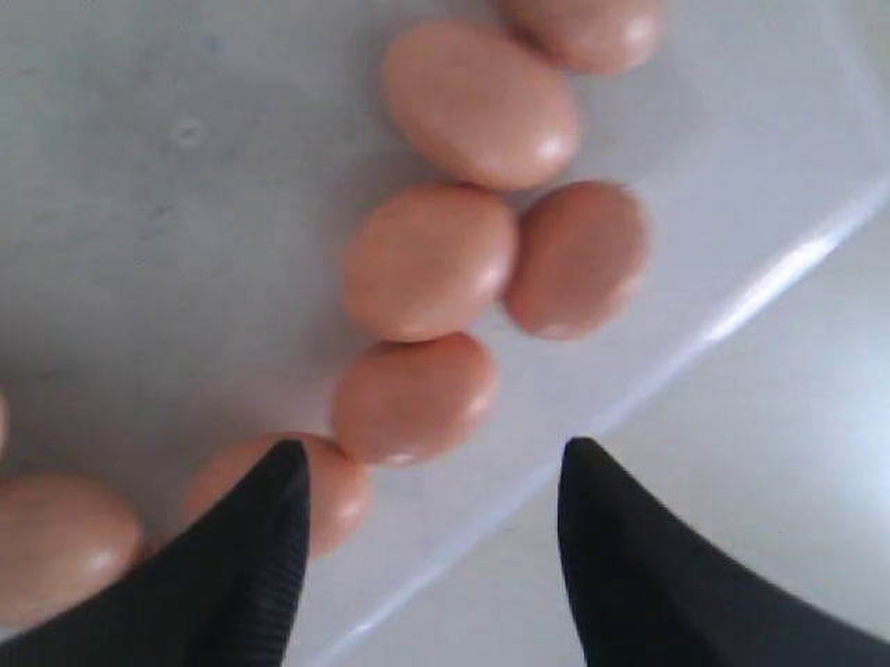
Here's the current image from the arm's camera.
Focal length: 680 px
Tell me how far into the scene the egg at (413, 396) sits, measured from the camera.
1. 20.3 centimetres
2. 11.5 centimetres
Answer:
1.
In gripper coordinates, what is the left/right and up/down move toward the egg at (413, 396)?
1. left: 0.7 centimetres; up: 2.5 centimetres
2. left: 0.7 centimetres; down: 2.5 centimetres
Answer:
2.
